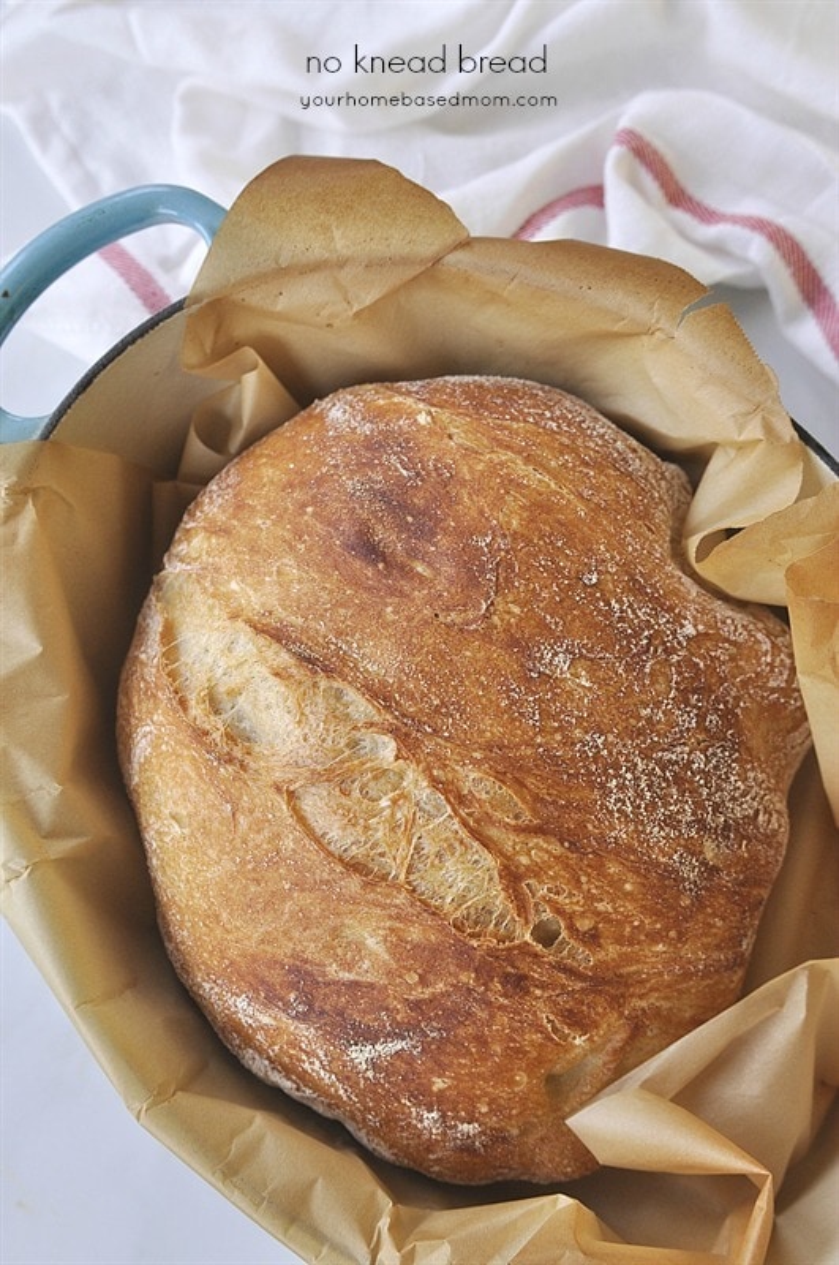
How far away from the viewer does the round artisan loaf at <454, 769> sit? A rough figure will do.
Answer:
21 inches
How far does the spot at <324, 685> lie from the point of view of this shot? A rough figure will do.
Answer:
21 inches
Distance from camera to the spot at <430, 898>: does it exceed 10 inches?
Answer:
Yes
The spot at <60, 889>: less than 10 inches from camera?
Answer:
No
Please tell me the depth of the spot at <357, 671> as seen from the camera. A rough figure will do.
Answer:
21 inches
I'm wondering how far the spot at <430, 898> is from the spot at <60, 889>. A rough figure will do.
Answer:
4 inches
